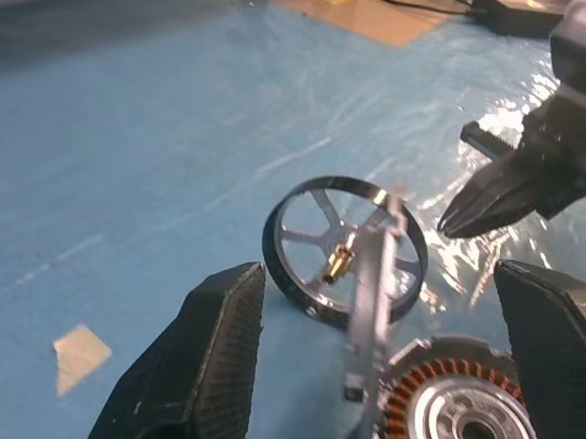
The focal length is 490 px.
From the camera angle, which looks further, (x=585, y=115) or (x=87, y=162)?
(x=87, y=162)

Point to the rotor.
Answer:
(339,248)

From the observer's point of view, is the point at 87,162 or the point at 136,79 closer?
the point at 87,162

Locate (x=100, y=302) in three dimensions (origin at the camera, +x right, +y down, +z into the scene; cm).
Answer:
(-10.0, 4.3, 25.5)

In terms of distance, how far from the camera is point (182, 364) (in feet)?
0.23

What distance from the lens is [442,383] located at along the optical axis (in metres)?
0.20

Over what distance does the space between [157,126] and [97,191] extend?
9.8 centimetres

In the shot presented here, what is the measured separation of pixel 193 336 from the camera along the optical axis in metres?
0.07

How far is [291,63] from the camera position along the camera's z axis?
22.06 inches

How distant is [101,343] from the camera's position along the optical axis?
234 mm

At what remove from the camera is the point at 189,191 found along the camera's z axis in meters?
0.34

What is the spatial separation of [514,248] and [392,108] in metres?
0.22

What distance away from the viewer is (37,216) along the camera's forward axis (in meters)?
0.30

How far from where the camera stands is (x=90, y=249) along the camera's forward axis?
0.28m

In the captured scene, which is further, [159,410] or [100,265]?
[100,265]

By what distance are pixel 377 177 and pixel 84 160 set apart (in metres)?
0.22

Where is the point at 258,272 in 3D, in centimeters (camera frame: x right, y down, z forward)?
(-0.7, 1.1, 10.0)

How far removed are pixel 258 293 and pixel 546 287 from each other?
55mm
